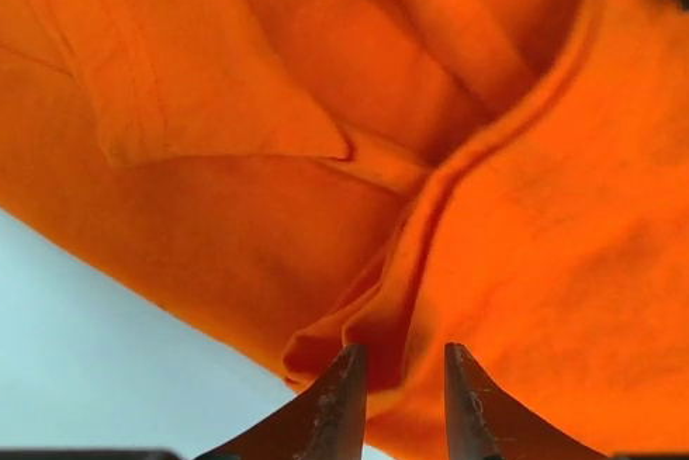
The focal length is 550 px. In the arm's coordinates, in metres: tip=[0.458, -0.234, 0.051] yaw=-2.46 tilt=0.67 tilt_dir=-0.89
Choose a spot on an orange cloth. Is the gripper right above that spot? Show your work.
Orange cloth: pixel (630, 232)
Where the gripper would land: (403, 341)
Offset right in the image ≈ 0.071 m
Offset up in the image ≈ 0.031 m
Image right, in the arm's axes = (cos(yaw), sin(yaw)) = (cos(-2.46), sin(-2.46)) = (-0.777, -0.630)
Image up, in the arm's axes = (-sin(yaw), cos(yaw)) = (0.630, -0.777)
Move = offset right * image right + offset up * image up = 0.071 * (-0.777, -0.630) + 0.031 * (0.630, -0.777) = (-0.036, -0.069) m
Goal = tip + move = (0.458, -0.234) + (-0.036, -0.069) = (0.422, -0.303) m
Distance to move = sqrt((-0.036)^2 + (-0.069)^2) = 0.078 m
Lined up (within 0.02 m)? 0.078 >= 0.02, so no
